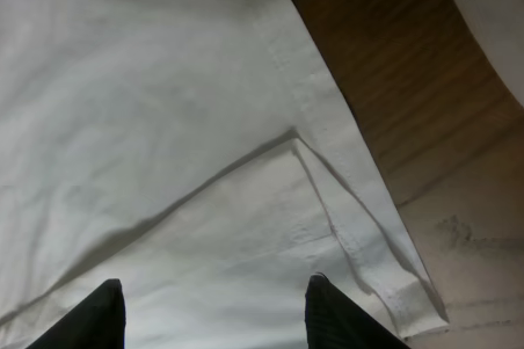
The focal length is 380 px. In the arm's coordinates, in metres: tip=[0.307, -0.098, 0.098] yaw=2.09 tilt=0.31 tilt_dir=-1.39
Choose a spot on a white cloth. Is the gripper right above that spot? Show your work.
White cloth: at (65, 86)
Where the gripper would land: (274, 172)
Offset right in the picture ~ -0.121 m
Offset up in the picture ~ 0.039 m
Picture right, in the arm's axes = (cos(yaw), sin(yaw)) = (cos(2.09), sin(2.09)) = (-0.496, 0.868)
Picture up, in the arm's axes = (-sin(yaw), cos(yaw)) = (-0.868, -0.496)
Move = offset right * picture right + offset up * picture up = -0.121 * (-0.496, 0.868) + 0.039 * (-0.868, -0.496) = (0.026, -0.124) m
Goal = tip + move = (0.307, -0.098) + (0.026, -0.124) = (0.333, -0.222) m
Distance to move = sqrt(0.026**2 + (-0.124)**2) = 0.127 m
Lined up (within 0.02 m)? 0.127 >= 0.02, so no
